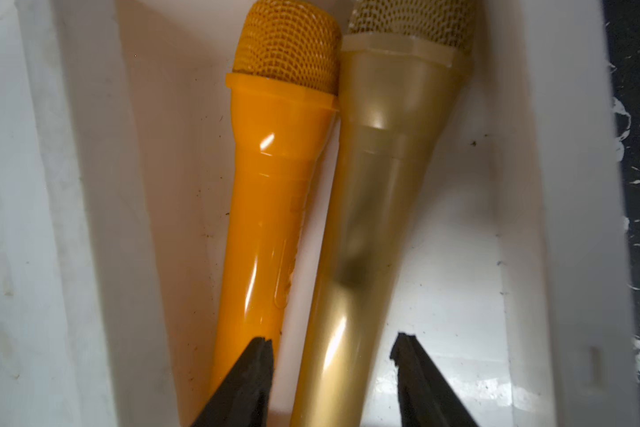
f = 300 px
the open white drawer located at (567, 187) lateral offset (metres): right by 0.05
